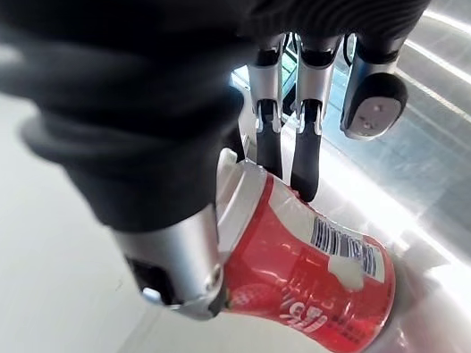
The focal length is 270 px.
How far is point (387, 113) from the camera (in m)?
0.11
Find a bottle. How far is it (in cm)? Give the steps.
Location: (300, 272)
Edges: (261, 316), (316, 213)
Span in pixels = sqrt((316 - 261)**2 + (316 - 213)**2) = 117 px
Actual span ~ 4.8 cm
Depth = focal length * actual span / span in pixels = 270 * 4.8 / 117 = 11.1 cm
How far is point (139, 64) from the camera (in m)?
0.05
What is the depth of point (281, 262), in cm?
10.4
